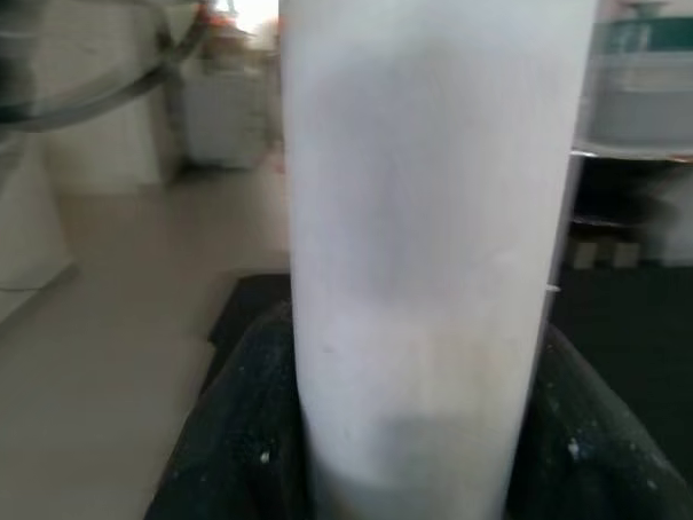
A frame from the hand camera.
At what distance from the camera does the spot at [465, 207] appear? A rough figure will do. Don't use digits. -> two inches
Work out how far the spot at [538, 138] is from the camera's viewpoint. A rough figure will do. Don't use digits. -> two inches
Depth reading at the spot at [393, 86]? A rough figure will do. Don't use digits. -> two inches
